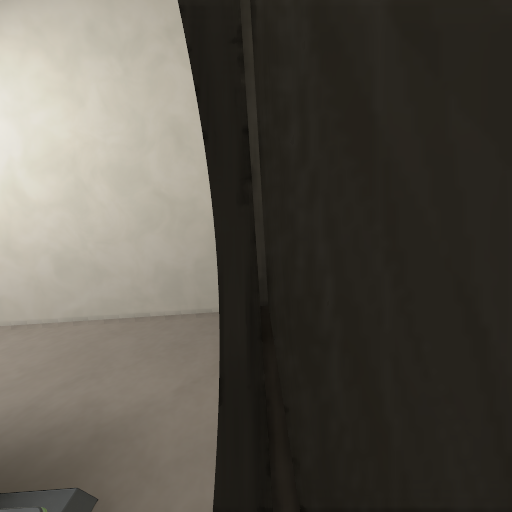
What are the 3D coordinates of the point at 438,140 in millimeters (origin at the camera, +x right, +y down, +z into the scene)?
(74, -47, 90)

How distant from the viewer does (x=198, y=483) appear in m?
0.751

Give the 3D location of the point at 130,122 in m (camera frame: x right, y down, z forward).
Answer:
(-1.035, -1.101, 1.837)

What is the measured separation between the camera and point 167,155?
1.883m

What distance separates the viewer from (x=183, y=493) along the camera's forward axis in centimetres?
72.6

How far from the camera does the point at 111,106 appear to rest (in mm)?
1816

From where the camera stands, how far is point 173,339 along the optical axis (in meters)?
1.685

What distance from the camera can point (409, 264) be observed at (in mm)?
113

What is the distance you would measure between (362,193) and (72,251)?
2.548 metres

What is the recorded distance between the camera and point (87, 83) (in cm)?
178.6

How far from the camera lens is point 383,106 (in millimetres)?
125

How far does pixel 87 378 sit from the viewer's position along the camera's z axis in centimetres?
131.3

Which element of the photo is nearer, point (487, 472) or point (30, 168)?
point (487, 472)

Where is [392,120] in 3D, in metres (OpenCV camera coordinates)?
(0.073, -0.072, 0.118)

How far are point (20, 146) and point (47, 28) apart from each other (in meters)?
0.925

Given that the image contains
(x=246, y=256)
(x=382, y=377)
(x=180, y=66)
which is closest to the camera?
(x=246, y=256)

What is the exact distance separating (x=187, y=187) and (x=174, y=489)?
184.1cm

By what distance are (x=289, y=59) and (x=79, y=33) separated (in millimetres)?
2404

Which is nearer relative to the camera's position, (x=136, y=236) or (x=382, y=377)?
(x=382, y=377)

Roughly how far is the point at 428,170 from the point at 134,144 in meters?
2.265

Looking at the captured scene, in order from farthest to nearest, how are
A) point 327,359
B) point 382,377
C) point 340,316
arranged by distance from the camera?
point 327,359 > point 340,316 > point 382,377

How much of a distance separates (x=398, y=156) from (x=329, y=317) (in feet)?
0.595

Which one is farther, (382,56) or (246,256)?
(382,56)
